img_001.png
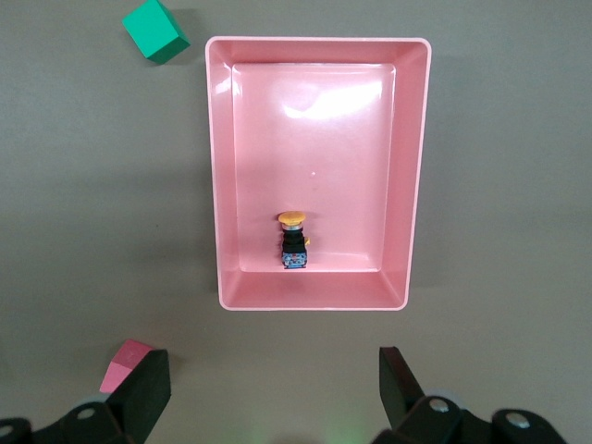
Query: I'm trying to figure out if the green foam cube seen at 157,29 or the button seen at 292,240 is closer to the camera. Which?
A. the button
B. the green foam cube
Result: B. the green foam cube
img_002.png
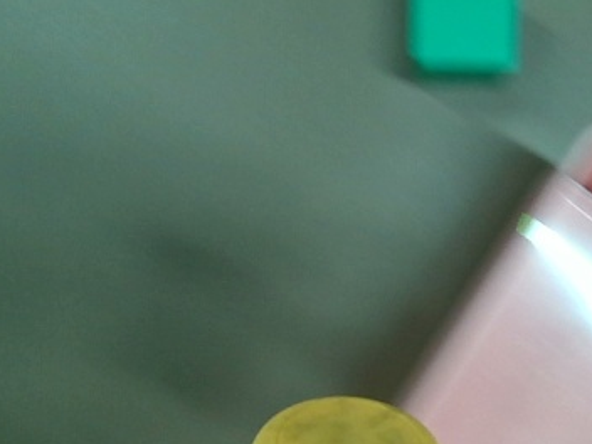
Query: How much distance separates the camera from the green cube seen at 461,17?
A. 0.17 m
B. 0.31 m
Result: B. 0.31 m
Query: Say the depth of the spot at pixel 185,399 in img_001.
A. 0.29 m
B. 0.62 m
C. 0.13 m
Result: B. 0.62 m
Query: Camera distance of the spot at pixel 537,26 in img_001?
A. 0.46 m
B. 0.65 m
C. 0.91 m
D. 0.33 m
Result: A. 0.46 m
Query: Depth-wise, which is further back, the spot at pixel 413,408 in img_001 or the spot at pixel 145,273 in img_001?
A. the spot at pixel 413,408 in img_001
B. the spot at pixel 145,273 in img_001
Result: B. the spot at pixel 145,273 in img_001
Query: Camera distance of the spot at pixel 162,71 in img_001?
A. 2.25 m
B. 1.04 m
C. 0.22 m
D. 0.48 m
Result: D. 0.48 m
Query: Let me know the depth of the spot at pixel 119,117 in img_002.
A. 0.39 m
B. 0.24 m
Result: A. 0.39 m
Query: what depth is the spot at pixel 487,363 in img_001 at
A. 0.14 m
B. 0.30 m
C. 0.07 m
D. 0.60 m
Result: D. 0.60 m
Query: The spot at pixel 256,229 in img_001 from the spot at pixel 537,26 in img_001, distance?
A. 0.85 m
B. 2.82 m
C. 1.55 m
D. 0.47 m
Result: D. 0.47 m
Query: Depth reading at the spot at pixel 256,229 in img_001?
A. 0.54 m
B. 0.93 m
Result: A. 0.54 m
